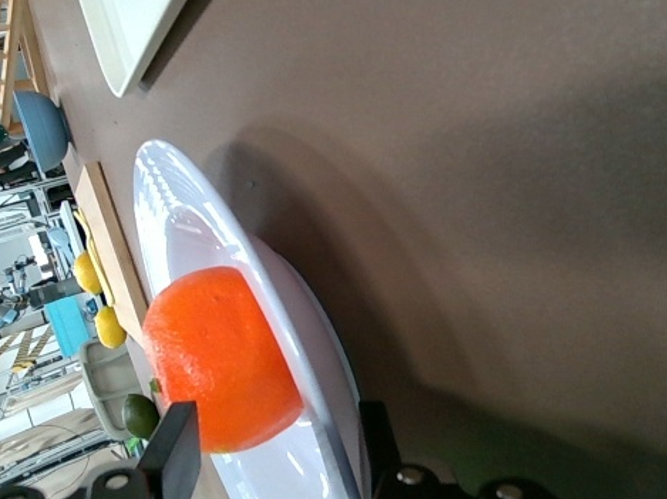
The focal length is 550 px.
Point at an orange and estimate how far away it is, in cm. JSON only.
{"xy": [214, 351], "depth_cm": 19.2}
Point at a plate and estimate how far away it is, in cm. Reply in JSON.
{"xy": [292, 486], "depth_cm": 25.9}
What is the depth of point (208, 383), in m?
0.190
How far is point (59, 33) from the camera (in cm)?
63.0
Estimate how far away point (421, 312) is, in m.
0.149
